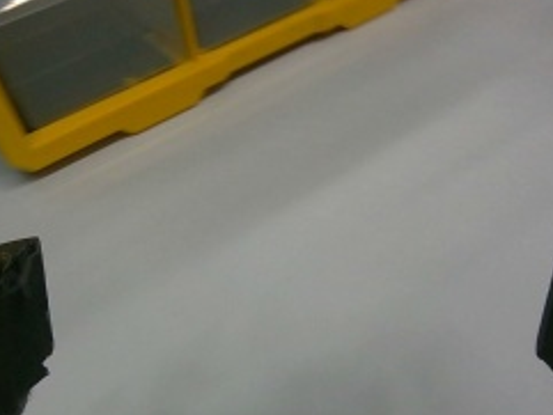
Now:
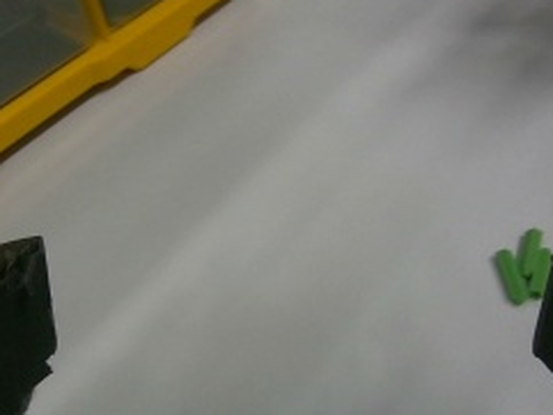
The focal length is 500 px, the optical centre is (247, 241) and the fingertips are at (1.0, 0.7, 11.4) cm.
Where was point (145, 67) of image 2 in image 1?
[354, 27]
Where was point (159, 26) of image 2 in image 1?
out of view
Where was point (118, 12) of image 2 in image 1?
out of view
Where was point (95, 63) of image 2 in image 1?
[318, 14]
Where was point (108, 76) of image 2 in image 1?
[325, 28]
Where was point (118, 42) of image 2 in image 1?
[339, 0]
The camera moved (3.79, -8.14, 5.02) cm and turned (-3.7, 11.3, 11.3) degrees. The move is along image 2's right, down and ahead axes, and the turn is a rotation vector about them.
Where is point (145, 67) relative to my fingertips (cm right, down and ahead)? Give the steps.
Same point in image 1: (354, 27)
Lens distortion: small
Corrected for the turn = (354, 27) rotated by (3.7, -11.3, -11.3) degrees = (209, -16)
Disparity in y = -16 - 67 = -83 px
Pixels from centre = -16 - 241 = -257 px
Depth = (focal length * move down - pixels from centre * move ahead) / disparity = (500 * (-8.14) - (-257) * 5.02) / (-83) = (-4070 - (-1290.14)) / (-83) = -2779.86 / (-83) = 33.5 cm
Right of the camera = (x - centre x) * depth / focal length = (145 - 247) * 33.5 / 500 = -6.8 cm
Down from the camera = (y - centre y) * depth / focal length = (67 - 241) * 33.5 / 500 = -11.7 cm
Offset = (right, down, depth) - fingertips = (-6.8, -11.7, 33.5) - (1.0, 0.7, 11.4) = (-7.8, -12.4, 22.1) cm
Between the fingers? no
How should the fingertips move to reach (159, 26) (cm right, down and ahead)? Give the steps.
Same point in image 1: out of view, so can't triangulate
Depth by eye ~ 32.7 cm
Right of the camera = (x - centre x) * depth / focal length = (159 - 247) * 32.7 / 500 = -5.8 cm
Down from the camera = (y - centre y) * depth / focal length = (26 - 241) * 32.7 / 500 = -14.1 cm
Offset = (right, down, depth) - fingertips = (-5.8, -14.1, 32.7) - (1.0, 0.7, 11.4) = (-6.8, -14.8, 21.3) cm
Between the fingers? no
